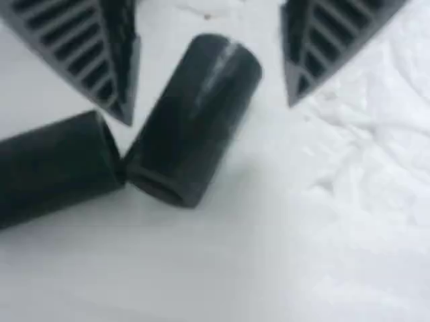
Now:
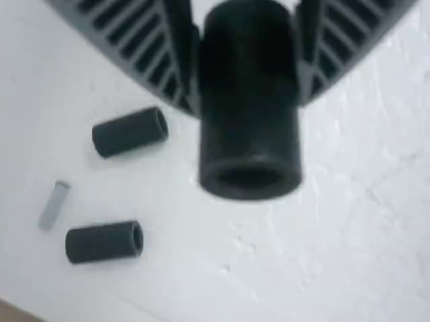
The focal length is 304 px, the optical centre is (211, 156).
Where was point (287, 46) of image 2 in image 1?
moved
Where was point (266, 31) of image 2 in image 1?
moved
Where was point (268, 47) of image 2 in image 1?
moved
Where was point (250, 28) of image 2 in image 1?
moved
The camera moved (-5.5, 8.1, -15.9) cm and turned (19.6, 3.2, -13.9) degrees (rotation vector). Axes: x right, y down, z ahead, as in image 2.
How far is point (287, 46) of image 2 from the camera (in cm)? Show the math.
Match in image 1: it moved, so can't triangulate
Estimated depth ≈ 11.6 cm
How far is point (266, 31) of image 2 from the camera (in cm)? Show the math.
Match in image 1: it moved, so can't triangulate
Estimated depth ≈ 11.5 cm
